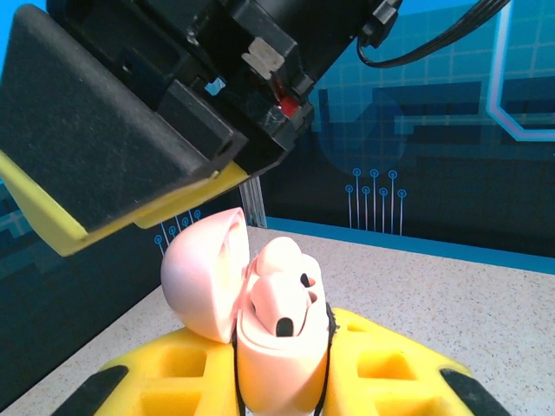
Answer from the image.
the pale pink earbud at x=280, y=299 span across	0.5 in
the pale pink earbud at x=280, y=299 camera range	2.9 in
